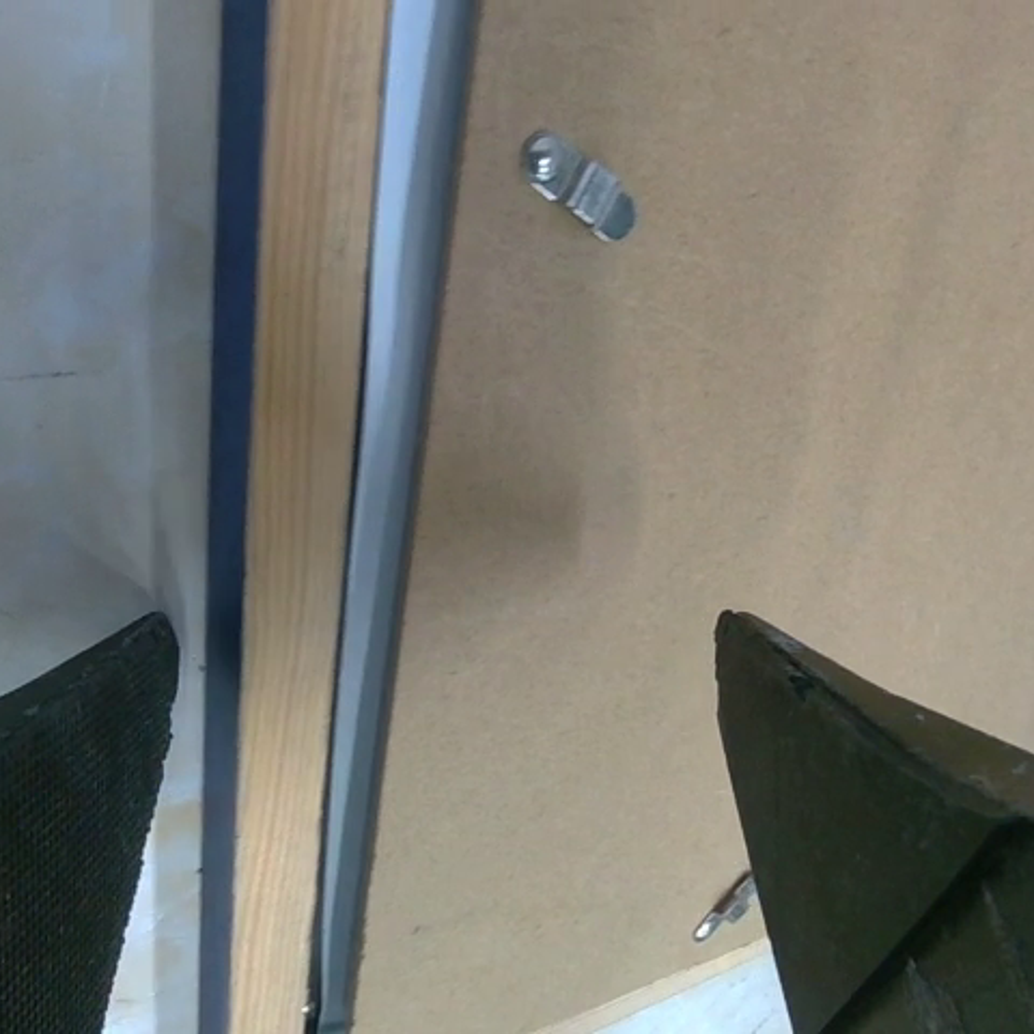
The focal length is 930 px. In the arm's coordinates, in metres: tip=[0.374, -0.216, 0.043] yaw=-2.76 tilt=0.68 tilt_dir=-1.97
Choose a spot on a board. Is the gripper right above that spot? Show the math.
Board: pixel (916, 410)
Where the gripper would land: (411, 606)
Error right in the picture ≈ 0.126 m
Error up in the picture ≈ 0.017 m
Picture right, in the arm's axes = (cos(yaw), sin(yaw)) = (cos(-2.76), sin(-2.76)) = (-0.928, -0.372)
Picture up, in the arm's axes = (-sin(yaw), cos(yaw)) = (0.372, -0.928)
Move = error right × picture right + error up × picture up = 0.126 × (-0.928, -0.372) + 0.017 × (0.372, -0.928) = (-0.111, -0.063) m
Target = tip + move = (0.374, -0.216) + (-0.111, -0.063) = (0.263, -0.279) m
Length of the move = √((-0.111)² + (-0.063)²) = 0.128 m
Lined up (within 0.02 m)? 0.128 ≥ 0.02, so no
